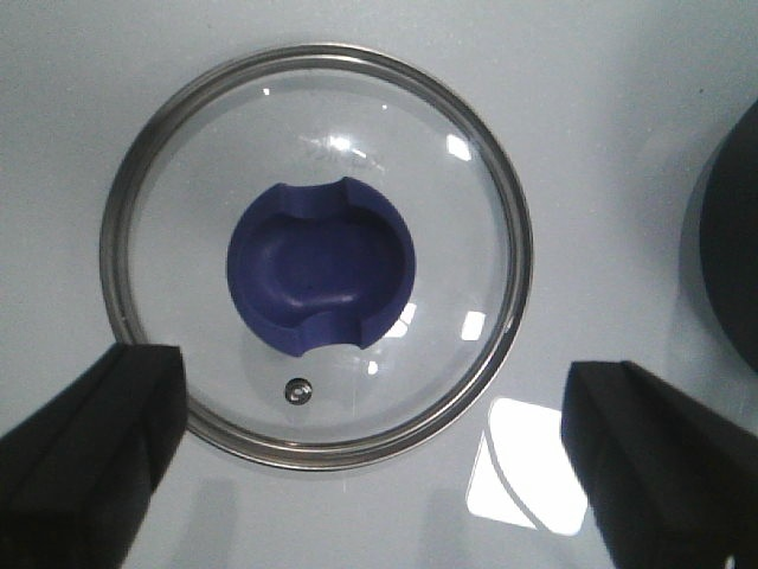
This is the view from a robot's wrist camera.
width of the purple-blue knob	6 cm
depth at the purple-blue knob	19 cm
